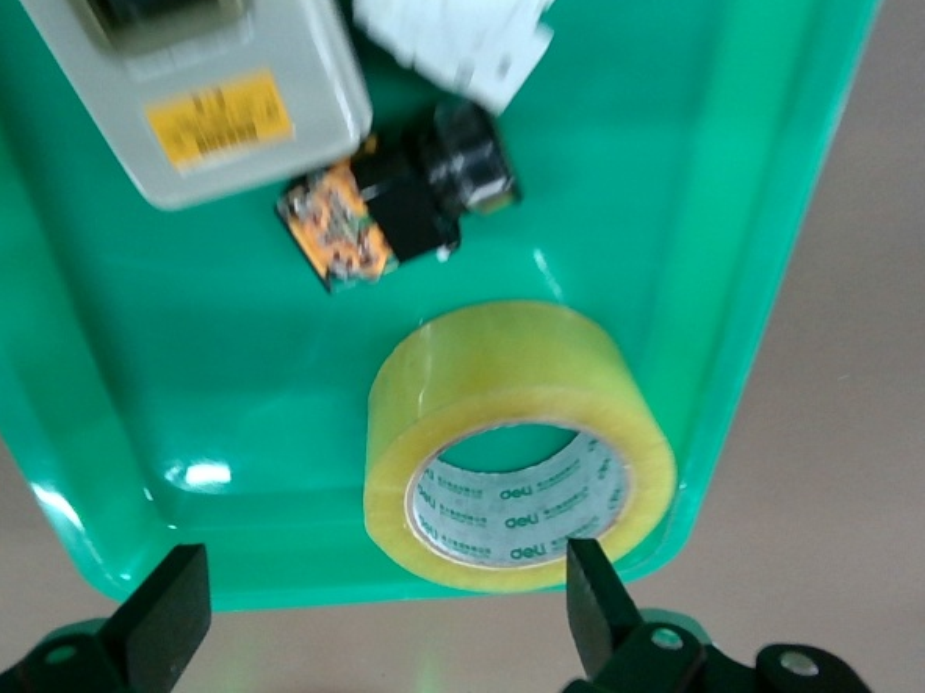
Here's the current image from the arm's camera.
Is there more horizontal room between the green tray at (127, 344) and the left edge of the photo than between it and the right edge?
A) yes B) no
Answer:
B) no
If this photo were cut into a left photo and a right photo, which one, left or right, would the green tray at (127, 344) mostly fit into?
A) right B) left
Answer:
B) left
